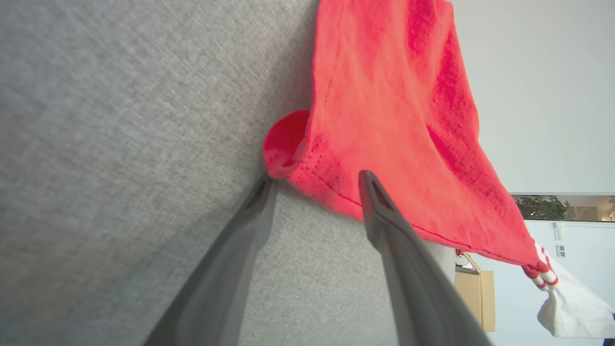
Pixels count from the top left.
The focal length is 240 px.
Q1. the depth at the spot at column 182, row 137?
A1. 7.4 cm

Q2. Tell me how far into the scene the spot at column 428, row 177 sits, measured from the camera.
A2. 18.4 cm

Q3. Can you tell me whether the point at column 384, row 96 or the spot at column 134, row 31 is closer to the camera?
A3. the spot at column 134, row 31

Q4. Next: the spot at column 347, row 280 or the spot at column 240, row 43, which is closer to the camera?
A4. the spot at column 240, row 43

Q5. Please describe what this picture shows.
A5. The picture shows a red cloth lying on a grey surface, with the fingers of a gripper in the foreground and a pale room in the background.

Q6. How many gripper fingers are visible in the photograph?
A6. Two gripper fingers are visible.

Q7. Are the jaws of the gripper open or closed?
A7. The jaws of the gripper are open.

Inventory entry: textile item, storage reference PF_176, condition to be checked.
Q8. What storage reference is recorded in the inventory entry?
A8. The recorded storage reference is PF_176.

